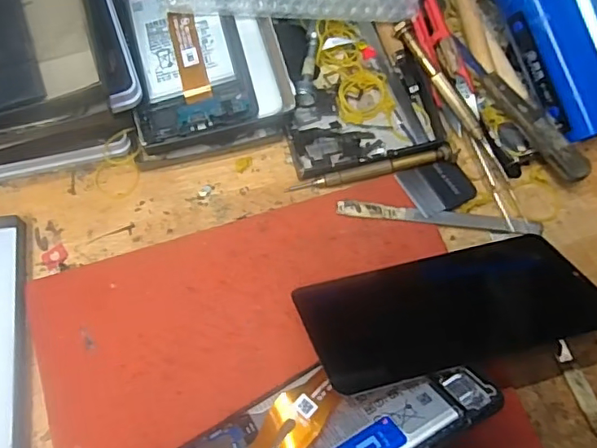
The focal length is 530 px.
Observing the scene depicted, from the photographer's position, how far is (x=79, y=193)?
33.1cm

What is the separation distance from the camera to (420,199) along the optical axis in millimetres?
351

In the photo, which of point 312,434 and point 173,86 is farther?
point 173,86

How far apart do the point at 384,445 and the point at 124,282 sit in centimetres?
17.1

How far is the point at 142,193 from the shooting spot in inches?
13.24

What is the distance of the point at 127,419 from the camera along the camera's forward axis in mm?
286

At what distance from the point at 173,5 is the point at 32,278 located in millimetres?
191

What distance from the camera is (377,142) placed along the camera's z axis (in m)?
0.36

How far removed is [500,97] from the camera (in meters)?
0.36

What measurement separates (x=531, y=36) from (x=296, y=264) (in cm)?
20.1

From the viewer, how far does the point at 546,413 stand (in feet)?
1.06

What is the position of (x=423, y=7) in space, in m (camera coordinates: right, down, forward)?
(0.081, -0.145, 0.370)

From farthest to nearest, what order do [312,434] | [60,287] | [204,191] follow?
[204,191] > [60,287] > [312,434]

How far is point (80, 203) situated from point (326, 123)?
0.17 metres

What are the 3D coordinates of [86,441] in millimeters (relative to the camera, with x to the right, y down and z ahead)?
(-116, 118, 277)

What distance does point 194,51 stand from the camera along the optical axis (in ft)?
1.09

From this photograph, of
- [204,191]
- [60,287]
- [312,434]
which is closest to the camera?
[312,434]

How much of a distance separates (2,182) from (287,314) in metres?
0.20

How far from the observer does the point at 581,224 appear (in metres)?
0.36

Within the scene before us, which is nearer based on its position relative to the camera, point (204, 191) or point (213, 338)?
point (213, 338)

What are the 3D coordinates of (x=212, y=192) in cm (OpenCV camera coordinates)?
(-5.8, -2.0, 34.3)

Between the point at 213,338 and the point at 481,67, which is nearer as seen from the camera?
the point at 213,338

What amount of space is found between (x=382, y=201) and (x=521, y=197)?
9.3 centimetres
